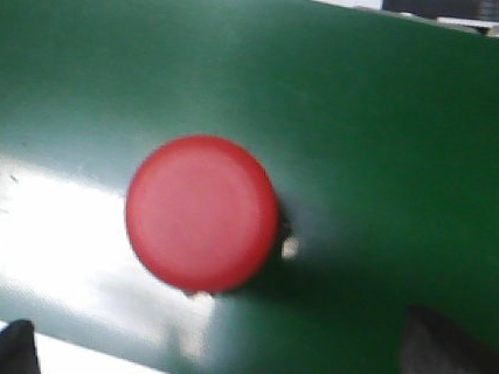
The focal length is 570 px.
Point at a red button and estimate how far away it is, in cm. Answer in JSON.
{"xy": [201, 208], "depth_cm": 12.7}
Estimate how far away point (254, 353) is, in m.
0.205
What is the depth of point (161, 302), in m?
0.211
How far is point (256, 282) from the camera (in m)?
0.208
